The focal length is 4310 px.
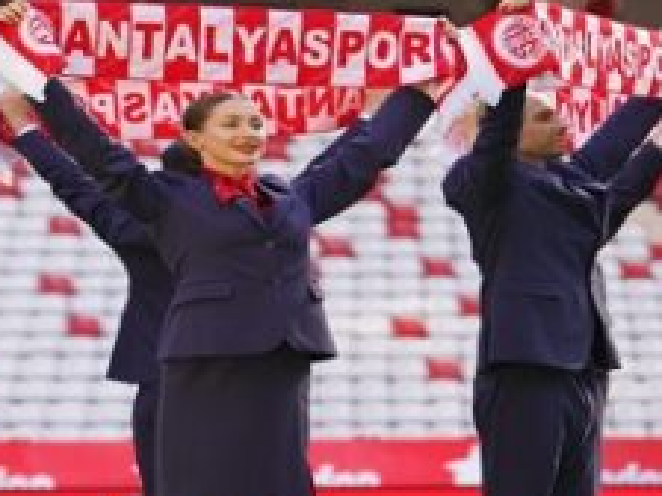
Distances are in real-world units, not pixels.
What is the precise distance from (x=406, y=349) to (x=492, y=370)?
76.6ft

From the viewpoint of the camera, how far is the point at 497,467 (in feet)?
47.2

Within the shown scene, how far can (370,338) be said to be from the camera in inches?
1492

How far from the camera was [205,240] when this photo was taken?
1330cm

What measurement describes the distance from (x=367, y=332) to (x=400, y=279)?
1022 millimetres

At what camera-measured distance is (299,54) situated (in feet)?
49.9

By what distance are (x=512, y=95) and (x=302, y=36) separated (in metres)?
1.42

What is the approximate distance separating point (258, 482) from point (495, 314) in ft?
4.70

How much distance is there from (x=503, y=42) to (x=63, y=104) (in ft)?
4.63

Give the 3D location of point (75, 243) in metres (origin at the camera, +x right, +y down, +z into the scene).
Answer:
(-2.29, -0.04, 38.53)

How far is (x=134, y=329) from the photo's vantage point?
1587 centimetres

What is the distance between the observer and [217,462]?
1327cm

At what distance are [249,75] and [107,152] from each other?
1940 mm

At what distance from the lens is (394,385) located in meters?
37.2

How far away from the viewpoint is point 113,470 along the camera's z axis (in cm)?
3235

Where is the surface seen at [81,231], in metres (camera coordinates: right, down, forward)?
(-2.27, -0.15, 39.09)

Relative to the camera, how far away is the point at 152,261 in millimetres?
15461

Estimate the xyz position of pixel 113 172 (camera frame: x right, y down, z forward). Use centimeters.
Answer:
(-67, -23, 1335)
